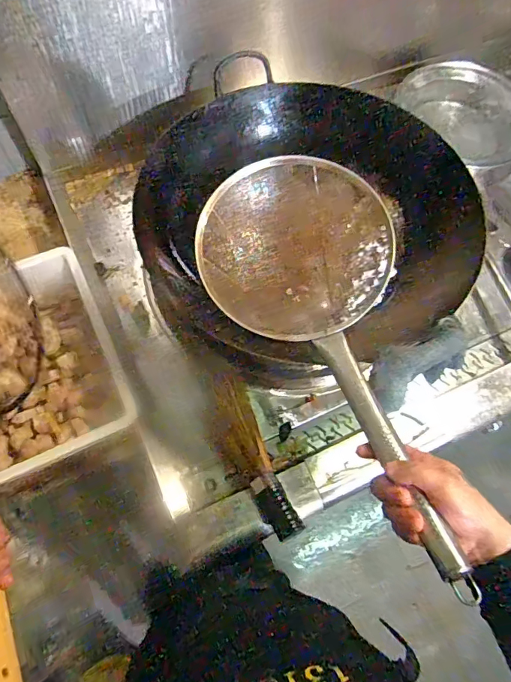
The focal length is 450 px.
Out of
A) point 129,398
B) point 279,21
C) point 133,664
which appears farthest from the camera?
point 279,21

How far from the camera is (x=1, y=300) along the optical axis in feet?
2.11

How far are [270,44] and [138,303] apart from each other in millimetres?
846

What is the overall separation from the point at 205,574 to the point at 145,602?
8.7 centimetres

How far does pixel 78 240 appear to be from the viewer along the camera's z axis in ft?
2.86

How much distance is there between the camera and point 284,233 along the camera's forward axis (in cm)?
69.5

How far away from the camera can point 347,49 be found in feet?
3.83

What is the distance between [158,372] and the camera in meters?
0.84

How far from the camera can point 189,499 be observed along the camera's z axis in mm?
711

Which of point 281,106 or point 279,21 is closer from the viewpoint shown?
point 281,106

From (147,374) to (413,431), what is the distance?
1.588 feet

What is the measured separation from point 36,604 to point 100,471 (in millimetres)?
190

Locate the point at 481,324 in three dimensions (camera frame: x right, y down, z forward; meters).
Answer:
(0.452, -0.033, 0.908)

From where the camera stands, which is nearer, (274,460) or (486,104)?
(274,460)

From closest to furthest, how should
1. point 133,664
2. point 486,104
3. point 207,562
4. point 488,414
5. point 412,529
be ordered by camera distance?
point 412,529 → point 133,664 → point 207,562 → point 488,414 → point 486,104

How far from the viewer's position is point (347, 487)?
71.1cm

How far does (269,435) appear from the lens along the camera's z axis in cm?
78.3

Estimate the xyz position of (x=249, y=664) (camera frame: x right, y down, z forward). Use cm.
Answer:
(-0.8, 42.0, 57.2)

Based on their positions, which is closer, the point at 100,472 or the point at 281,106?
the point at 100,472

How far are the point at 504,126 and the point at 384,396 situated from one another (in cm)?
85.4

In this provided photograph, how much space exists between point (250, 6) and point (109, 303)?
2.911 feet

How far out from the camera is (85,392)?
31.21 inches

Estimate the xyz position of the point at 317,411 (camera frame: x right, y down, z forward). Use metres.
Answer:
(0.113, 0.130, 0.815)
